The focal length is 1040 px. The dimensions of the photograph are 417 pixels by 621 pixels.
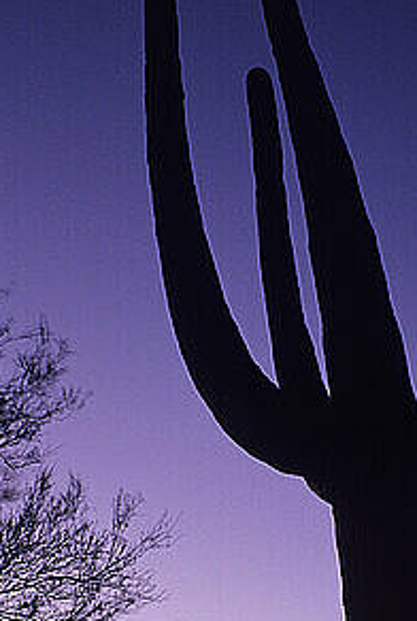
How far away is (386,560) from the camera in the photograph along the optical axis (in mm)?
4192

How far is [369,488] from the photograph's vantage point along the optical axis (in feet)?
14.3

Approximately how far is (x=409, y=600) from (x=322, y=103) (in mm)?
2304

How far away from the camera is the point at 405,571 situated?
13.7ft

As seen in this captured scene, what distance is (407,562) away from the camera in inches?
165

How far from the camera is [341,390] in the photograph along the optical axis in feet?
14.8

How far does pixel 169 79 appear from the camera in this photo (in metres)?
5.17

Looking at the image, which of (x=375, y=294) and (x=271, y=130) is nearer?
(x=375, y=294)

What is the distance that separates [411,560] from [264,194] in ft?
6.81

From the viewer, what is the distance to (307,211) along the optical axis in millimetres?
4787

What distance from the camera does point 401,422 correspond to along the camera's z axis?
4.44 meters

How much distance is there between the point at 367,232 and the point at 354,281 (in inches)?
10.9

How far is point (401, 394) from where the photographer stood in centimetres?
450

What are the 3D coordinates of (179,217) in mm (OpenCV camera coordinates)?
(-135, -437, 4898)

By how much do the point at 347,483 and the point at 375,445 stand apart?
0.65 feet

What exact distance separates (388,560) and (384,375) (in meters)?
0.78

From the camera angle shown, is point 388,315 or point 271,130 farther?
point 271,130

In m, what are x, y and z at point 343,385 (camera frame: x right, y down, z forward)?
(0.59, 0.33, 4.51)

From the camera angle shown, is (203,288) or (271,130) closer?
(203,288)

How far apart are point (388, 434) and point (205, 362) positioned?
864mm

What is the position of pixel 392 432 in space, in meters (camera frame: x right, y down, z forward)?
(0.78, 0.52, 4.41)
